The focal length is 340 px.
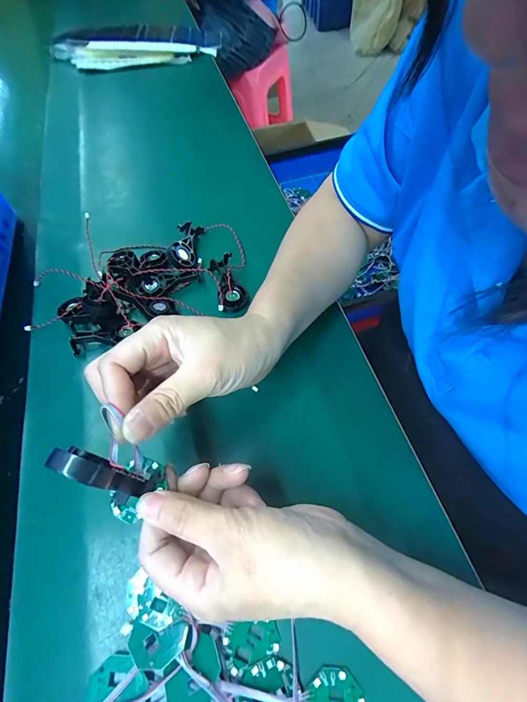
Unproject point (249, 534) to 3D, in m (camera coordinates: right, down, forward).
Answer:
(-0.006, 0.086, 0.160)

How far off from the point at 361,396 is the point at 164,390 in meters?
0.17

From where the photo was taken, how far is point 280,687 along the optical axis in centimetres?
19.7

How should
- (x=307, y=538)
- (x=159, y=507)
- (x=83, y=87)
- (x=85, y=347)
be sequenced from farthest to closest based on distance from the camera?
(x=83, y=87), (x=85, y=347), (x=159, y=507), (x=307, y=538)

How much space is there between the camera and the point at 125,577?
0.752 feet

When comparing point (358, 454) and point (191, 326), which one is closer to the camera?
point (191, 326)

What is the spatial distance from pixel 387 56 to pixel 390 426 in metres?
2.76

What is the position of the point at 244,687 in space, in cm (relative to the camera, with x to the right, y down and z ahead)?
(-1.1, 19.1, 19.5)

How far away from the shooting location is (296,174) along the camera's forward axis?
2.679 ft

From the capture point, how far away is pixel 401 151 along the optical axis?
0.825 ft

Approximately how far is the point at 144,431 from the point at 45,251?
1.047 ft

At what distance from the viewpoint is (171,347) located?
0.676 ft

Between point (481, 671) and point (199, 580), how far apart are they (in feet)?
0.43

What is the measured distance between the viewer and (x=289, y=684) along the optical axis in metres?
0.20

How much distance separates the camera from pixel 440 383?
24.2 centimetres

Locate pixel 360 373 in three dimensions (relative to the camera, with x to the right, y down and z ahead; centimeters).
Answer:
(8.6, 2.0, 30.5)

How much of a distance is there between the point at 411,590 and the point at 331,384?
0.17m

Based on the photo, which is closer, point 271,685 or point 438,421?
point 271,685

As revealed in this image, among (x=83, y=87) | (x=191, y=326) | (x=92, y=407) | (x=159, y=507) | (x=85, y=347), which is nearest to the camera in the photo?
(x=159, y=507)

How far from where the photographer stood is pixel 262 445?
284 mm

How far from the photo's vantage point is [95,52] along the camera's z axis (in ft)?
2.05

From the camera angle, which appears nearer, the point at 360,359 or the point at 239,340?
the point at 239,340

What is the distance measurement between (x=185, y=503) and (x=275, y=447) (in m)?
0.12
